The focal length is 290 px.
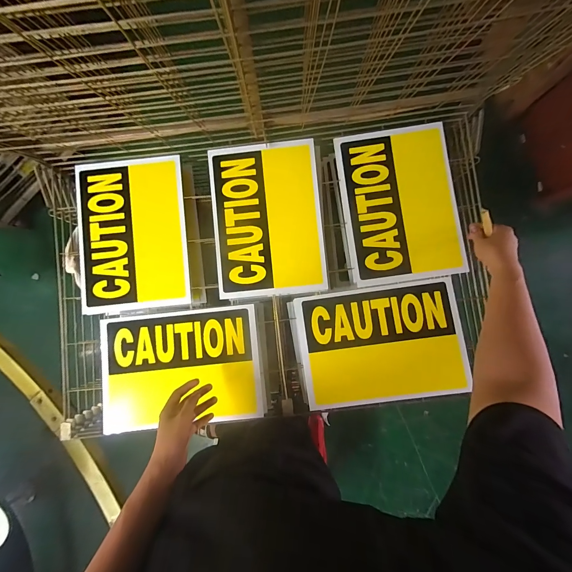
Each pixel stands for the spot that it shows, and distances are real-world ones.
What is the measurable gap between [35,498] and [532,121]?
112.13 inches

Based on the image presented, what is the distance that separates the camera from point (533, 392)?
13.08 inches

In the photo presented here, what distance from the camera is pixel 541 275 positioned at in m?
1.358

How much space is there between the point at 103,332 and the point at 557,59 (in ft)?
5.916

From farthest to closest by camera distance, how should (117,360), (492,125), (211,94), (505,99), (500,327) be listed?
(505,99) > (492,125) > (117,360) > (211,94) > (500,327)

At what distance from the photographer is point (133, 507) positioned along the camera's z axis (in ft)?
1.264

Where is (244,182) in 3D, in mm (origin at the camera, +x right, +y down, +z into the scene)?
(-98, -244, 672)

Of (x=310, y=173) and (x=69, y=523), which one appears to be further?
(x=69, y=523)

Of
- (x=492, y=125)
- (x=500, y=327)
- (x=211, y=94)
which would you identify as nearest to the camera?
(x=500, y=327)

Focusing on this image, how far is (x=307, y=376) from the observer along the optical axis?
63.7cm

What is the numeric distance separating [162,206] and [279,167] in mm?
287

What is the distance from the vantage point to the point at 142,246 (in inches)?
26.38

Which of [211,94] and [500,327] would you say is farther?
[211,94]

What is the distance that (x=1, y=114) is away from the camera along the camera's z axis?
1.543ft

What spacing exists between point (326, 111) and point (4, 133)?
618 millimetres

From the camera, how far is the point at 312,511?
41.7cm

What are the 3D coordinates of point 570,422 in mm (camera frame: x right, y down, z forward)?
(1359, 650, 1363)

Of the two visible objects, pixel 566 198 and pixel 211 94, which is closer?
pixel 211 94

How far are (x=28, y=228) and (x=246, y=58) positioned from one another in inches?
65.85

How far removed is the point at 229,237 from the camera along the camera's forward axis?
664 mm

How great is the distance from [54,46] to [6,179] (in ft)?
4.509

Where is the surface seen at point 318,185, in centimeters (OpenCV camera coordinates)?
(7.6, -23.4, 66.7)

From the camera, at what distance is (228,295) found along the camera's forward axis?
0.663 metres
